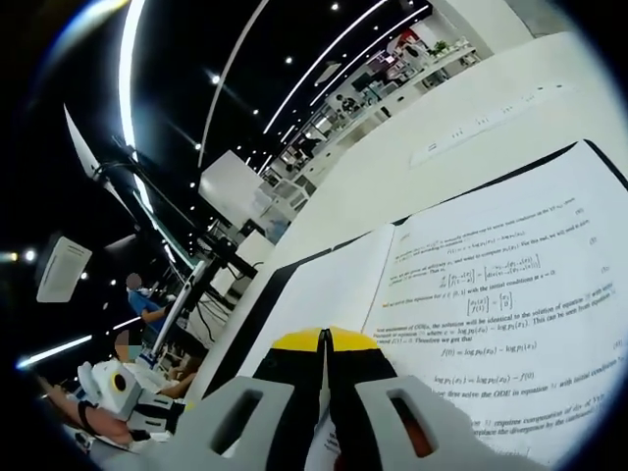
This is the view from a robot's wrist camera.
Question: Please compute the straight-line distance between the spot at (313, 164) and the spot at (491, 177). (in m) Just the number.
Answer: 2.759

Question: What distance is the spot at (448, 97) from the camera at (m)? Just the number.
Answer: 0.337

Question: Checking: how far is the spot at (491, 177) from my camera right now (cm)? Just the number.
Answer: 11.9

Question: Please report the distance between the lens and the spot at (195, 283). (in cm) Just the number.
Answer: 38.2

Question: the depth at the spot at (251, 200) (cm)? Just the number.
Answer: 426.5

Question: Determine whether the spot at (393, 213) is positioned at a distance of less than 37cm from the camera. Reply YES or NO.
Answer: YES.

